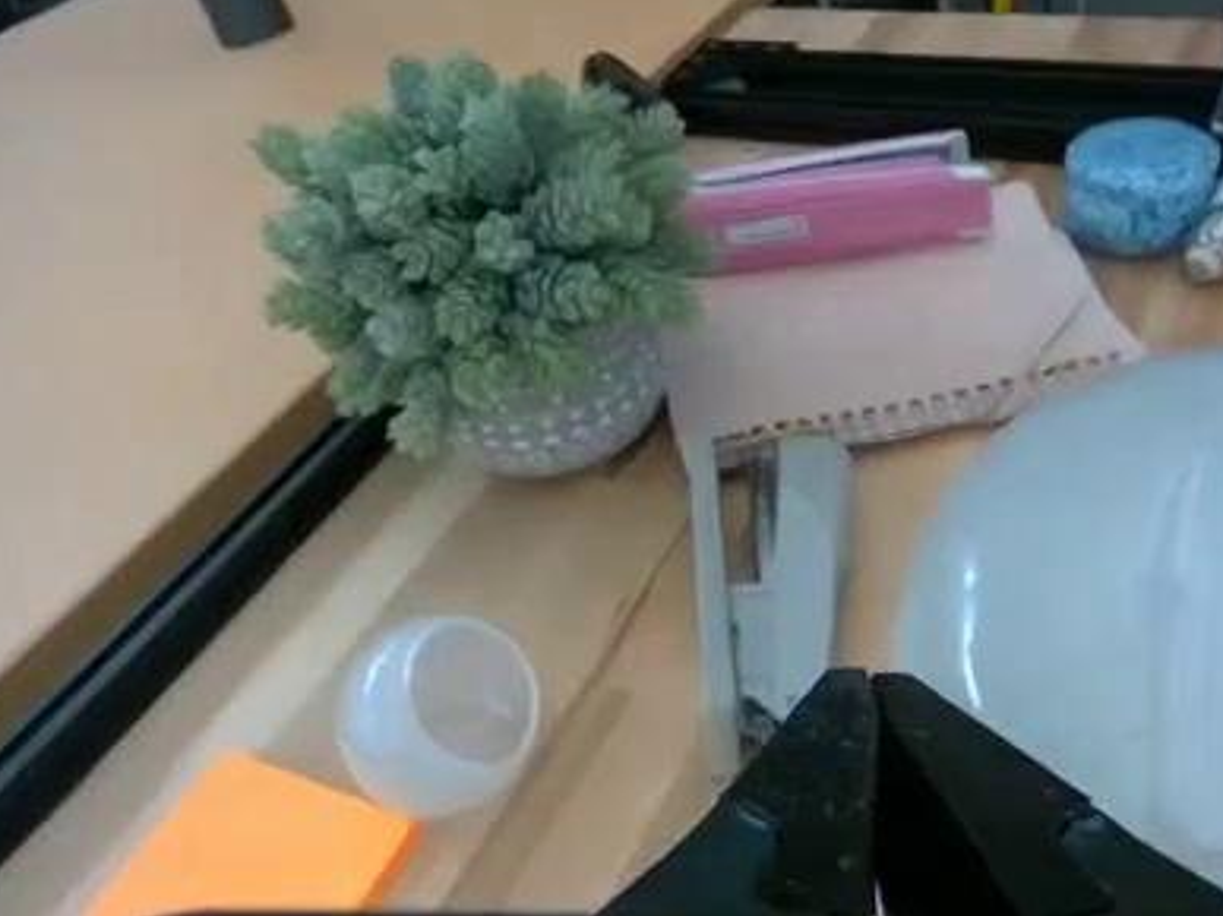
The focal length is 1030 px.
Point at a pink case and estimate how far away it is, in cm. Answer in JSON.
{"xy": [839, 206], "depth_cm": 43.8}
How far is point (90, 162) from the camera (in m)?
0.704
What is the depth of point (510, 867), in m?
0.284
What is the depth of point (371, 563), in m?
0.375
